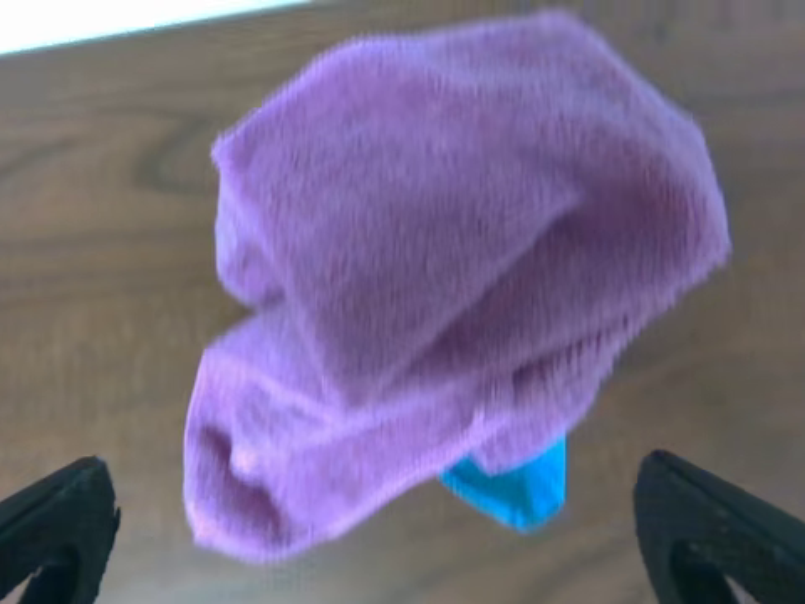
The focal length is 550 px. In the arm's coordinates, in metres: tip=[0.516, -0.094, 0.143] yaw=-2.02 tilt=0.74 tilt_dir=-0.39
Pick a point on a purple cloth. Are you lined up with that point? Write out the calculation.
Purple cloth: at (493, 244)
Spot straight below the gripper: (380, 487)
Error right in the picture: about 0.037 m
Error up in the picture: about 0.075 m
Picture right, in the arm's axes = (cos(yaw), sin(yaw)) = (cos(-2.02), sin(-2.02)) = (-0.434, -0.901)
Picture up, in the arm's axes = (-sin(yaw), cos(yaw)) = (0.901, -0.434)
Move = error right * picture right + error up * picture up = 0.037 * (-0.434, -0.901) + 0.075 * (0.901, -0.434) = (0.052, -0.066) m
New position = tip + move = (0.516, -0.094) + (0.052, -0.066) = (0.568, -0.160) m
Length of the move = sqrt(0.052^2 + (-0.066)^2) = 0.084 m
Lined up (within 0.02 m)? 0.084 >= 0.02, so no
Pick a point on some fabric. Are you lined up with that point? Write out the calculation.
Fabric: at (520, 495)
Spot straight below the gripper: (380, 487)
Error right in the picture: about 0.056 m
Error up in the picture: about -0.003 m
Picture right, in the arm's axes = (cos(yaw), sin(yaw)) = (cos(-2.02), sin(-2.02)) = (-0.434, -0.901)
Picture up, in the arm's axes = (-sin(yaw), cos(yaw)) = (0.901, -0.434)
Move = error right * picture right + error up * picture up = 0.056 * (-0.434, -0.901) + (-0.003) * (0.901, -0.434) = (-0.027, -0.049) m
New position = tip + move = (0.516, -0.094) + (-0.027, -0.049) = (0.489, -0.143) m
Length of the move = sqrt((-0.027)^2 + (-0.049)^2) = 0.056 m
Lined up (within 0.02 m)? 0.056 >= 0.02, so no
